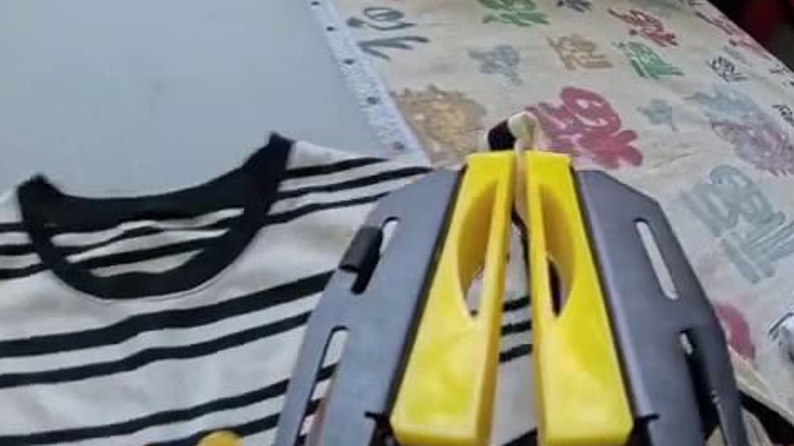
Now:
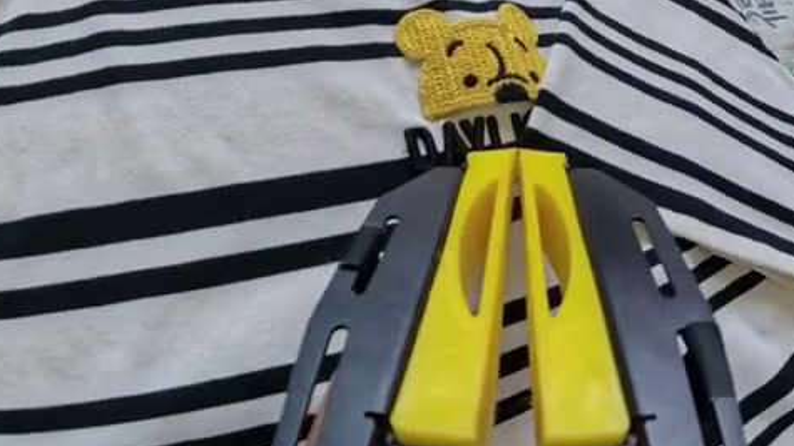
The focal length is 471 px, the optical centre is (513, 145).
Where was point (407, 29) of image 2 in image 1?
out of view
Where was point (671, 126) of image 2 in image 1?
out of view
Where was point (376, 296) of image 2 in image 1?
on the gripper
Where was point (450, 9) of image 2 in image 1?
out of view
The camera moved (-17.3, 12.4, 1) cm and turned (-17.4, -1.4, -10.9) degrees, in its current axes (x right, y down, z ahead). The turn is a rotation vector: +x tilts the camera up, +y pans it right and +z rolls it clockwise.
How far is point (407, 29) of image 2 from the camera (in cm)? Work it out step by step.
In image 1: out of view, so can't triangulate
Depth: about 19.6 cm
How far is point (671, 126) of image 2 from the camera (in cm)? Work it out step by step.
In image 1: out of view, so can't triangulate
Depth: about 23.2 cm
